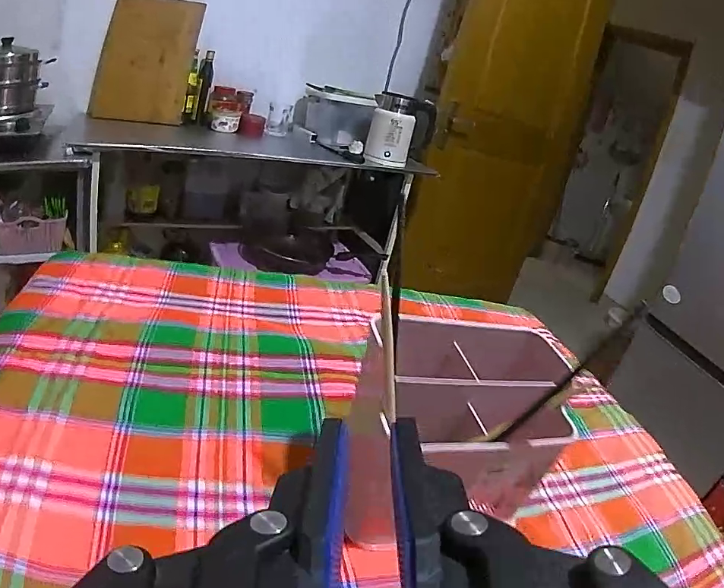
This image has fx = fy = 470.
<question>closer one? the spot at pixel (197, 184) / the spot at pixel (638, 445)</question>
<answer>spot at pixel (638, 445)</answer>
<question>Is it the spot at pixel (636, 508) or the spot at pixel (639, 283) that's farther from the camera?</question>
<answer>spot at pixel (639, 283)</answer>
<question>What is the distance between the spot at pixel (638, 445) and the spot at pixel (636, 508), measured point to point, in cm? Number only.</question>
<answer>11</answer>
<question>hey which is further back, the spot at pixel (80, 74) or the spot at pixel (558, 246)</question>
<answer>spot at pixel (558, 246)</answer>
<question>Tell me the distance from the camera to the spot at pixel (131, 472). (Unit: cm) Number only.</question>
<answer>30</answer>
